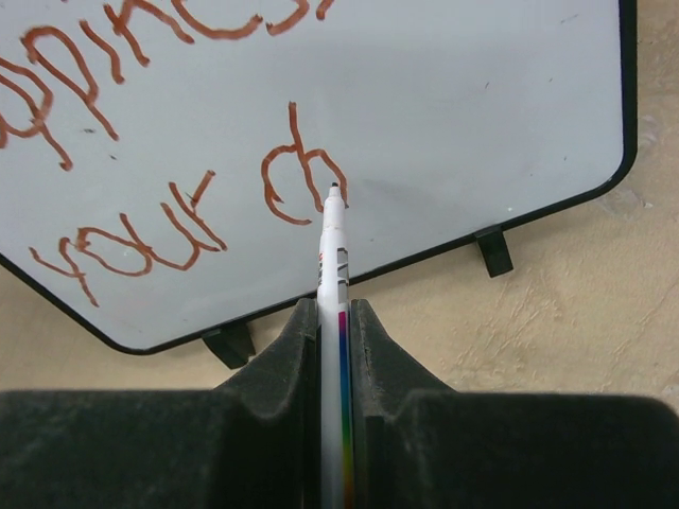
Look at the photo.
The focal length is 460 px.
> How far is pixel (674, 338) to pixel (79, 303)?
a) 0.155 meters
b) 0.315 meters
b) 0.315 meters
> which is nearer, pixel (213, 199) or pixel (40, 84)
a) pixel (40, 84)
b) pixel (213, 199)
a) pixel (40, 84)
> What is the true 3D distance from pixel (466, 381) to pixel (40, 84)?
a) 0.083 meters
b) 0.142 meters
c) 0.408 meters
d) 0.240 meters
d) 0.240 meters
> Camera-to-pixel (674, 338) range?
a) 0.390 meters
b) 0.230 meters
b) 0.230 meters
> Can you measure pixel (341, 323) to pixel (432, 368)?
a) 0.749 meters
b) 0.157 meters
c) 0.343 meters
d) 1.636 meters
b) 0.157 meters
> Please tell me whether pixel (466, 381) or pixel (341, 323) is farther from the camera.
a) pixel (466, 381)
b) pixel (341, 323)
a) pixel (466, 381)
